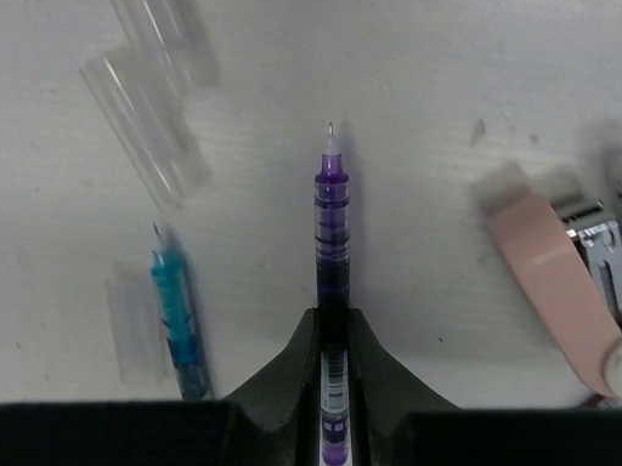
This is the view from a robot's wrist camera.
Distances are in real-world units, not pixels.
Kindly provide the distance between the spot at pixel (239, 198) and the spot at pixel (436, 200). Roughly is fine. Answer: about 6 cm
Depth estimate for the spot at pixel (566, 62), please. Roughly is fine. Answer: about 11 cm
Which one is closer to the lens, the spot at pixel (583, 414) or the spot at pixel (436, 200), in this image? Answer: the spot at pixel (583, 414)
Can you tell how far the spot at pixel (239, 198) is from the camera? Roughly is fine. Answer: about 14 cm
Estimate how far from the lens the spot at pixel (391, 172) is. Roughly is fine. Answer: about 13 cm
How much distance separates the camera from the spot at pixel (493, 18)? Roughly is fine. Answer: about 11 cm
